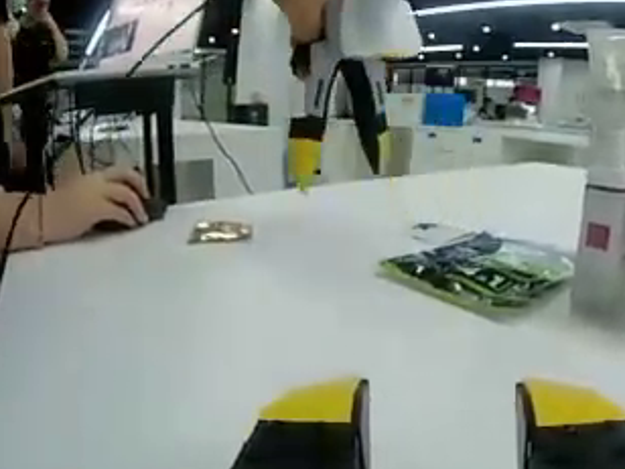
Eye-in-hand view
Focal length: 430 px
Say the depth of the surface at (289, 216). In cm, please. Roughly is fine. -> Approximately 50cm.
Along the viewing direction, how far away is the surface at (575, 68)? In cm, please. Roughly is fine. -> I'd say 437cm.
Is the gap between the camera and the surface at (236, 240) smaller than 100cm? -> yes
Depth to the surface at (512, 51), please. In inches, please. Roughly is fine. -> The camera is 183in from the surface at (512, 51).
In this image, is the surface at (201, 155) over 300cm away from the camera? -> no
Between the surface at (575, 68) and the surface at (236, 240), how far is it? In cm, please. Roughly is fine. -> Roughly 558cm.
